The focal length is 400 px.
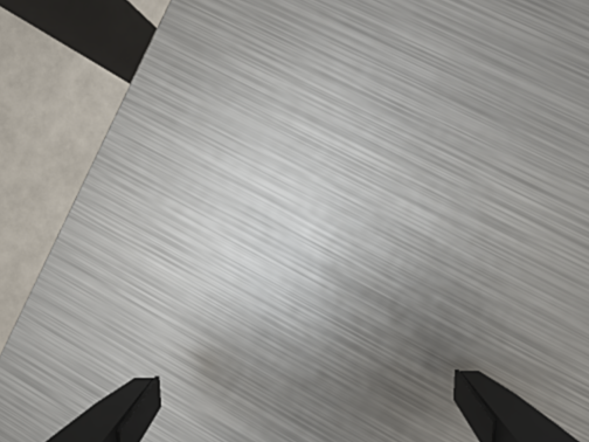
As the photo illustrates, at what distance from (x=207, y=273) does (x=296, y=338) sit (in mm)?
45

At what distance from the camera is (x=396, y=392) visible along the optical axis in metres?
0.151

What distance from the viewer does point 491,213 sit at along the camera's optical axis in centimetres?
14.5

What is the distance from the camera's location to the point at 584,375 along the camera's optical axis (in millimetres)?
139

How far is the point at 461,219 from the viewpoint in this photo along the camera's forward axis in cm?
14.7

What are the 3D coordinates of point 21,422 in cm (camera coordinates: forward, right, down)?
(18.0, -11.8, 8.7)

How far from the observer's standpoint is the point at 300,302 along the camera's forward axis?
158 millimetres

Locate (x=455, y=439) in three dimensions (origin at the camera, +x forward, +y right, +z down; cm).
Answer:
(14.7, 6.2, 8.4)

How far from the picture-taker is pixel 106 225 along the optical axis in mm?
173

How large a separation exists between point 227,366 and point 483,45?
16.2 cm

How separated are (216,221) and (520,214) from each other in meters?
0.119

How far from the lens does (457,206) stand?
0.485ft

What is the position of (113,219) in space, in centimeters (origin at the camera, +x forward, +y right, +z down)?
(17.3, -7.6, -0.1)

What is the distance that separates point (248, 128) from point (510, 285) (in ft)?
0.392

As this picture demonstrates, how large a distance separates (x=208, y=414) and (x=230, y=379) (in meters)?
0.018

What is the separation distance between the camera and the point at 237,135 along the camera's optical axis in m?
0.164

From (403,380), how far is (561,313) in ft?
0.210

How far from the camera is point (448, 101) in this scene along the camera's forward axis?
14.9 cm
